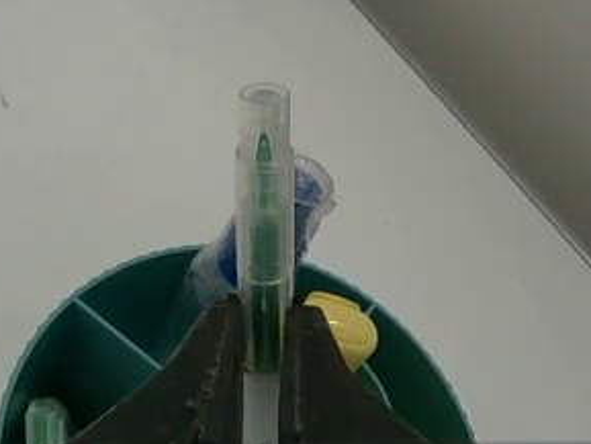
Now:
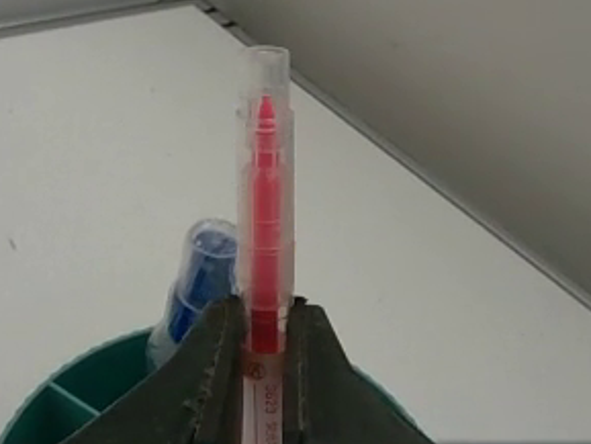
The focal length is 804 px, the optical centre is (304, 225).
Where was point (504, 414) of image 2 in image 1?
[498, 362]
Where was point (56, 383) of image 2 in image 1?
[82, 300]
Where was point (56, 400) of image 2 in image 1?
[82, 319]
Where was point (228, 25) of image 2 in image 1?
out of view
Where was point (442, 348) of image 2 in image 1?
[445, 284]
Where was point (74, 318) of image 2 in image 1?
[69, 199]
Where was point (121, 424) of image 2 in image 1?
on the gripper
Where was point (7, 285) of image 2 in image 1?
out of view
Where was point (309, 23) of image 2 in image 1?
out of view
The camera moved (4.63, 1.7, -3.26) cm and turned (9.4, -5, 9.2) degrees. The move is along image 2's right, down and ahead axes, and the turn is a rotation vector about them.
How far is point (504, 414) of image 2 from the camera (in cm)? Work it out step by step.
Same point in image 1: (498, 362)
Lens distortion: small
Corrected for the turn = (498, 362) rotated by (-9.4, 5, -9.2) degrees = (615, 467)
Shift in x = 615 − 504 = 111 px
Pixels from centre = 615 − 304 = 311 px
Depth = (focal length × move right − pixels from centre × move ahead) / shift = (804 × 4.63 − 311 × (-3.26)) / 111 = (3722.52 − (-1013.86)) / 111 = 4736.38 / 111 = 42.7 cm
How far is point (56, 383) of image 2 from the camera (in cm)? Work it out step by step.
Same point in image 1: (82, 300)
Lens distortion: small
Corrected for the turn = (82, 300) rotated by (-9.4, 5, -9.2) degrees = (175, 463)
Shift in x = 175 − 56 = 119 px
Pixels from centre = 175 − 304 = -129 px
Depth = (focal length × move right − pixels from centre × move ahead) / shift = (804 × 4.63 − (-129) × (-3.26)) / 119 = (3722.52 − 420.54) / 119 = 3301.98 / 119 = 27.7 cm
